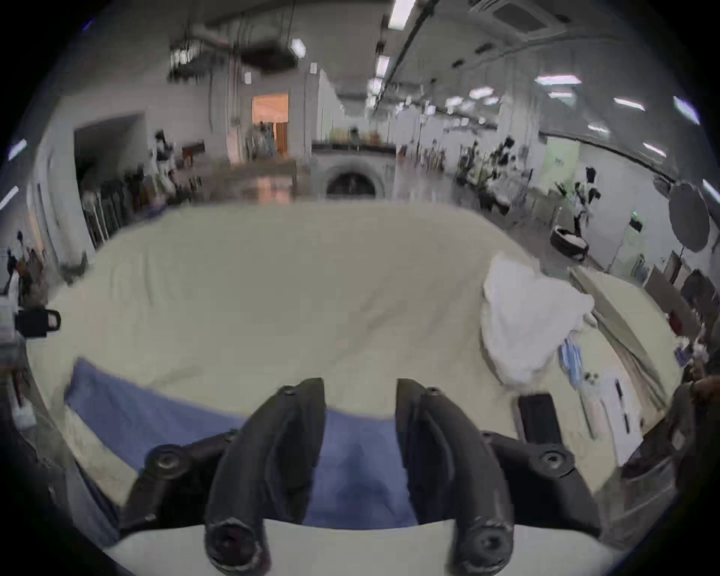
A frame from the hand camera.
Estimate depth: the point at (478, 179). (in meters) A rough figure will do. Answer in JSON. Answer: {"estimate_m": 5.28}
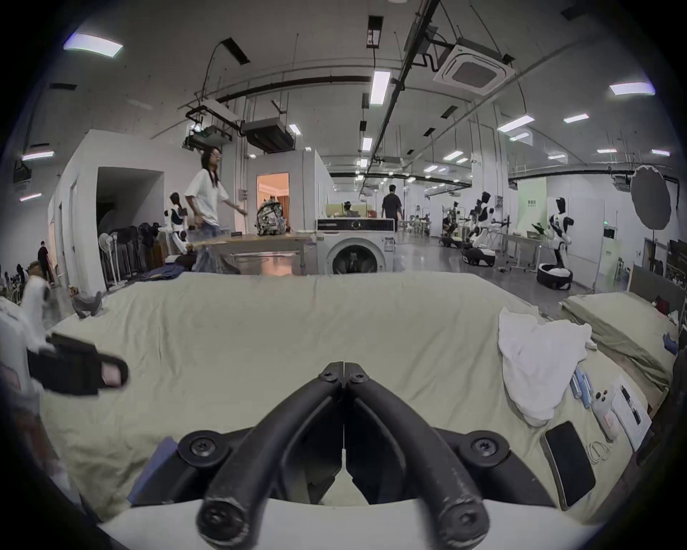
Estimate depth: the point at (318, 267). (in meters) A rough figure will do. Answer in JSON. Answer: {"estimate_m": 1.56}
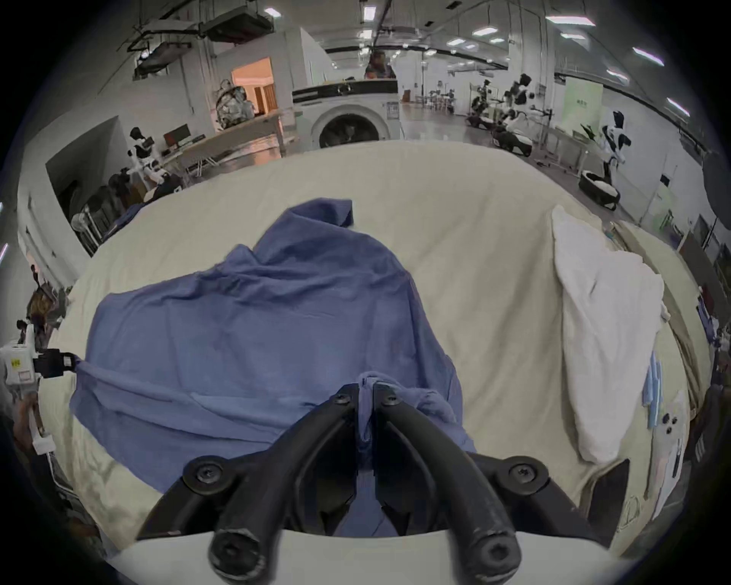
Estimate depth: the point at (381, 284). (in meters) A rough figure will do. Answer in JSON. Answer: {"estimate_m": 0.23}
